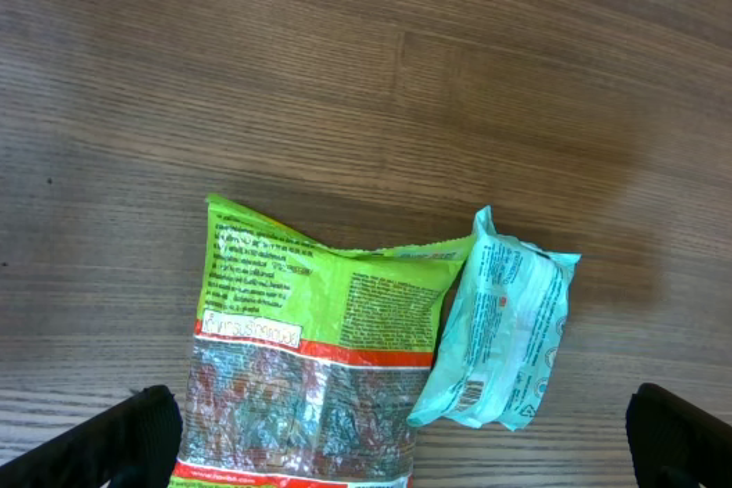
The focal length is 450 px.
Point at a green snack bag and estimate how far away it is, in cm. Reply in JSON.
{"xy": [316, 318], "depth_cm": 22.9}
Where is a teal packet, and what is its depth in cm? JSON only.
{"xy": [490, 376], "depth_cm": 24.8}
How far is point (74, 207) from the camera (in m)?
0.223
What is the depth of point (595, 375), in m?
0.310
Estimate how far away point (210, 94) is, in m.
0.238
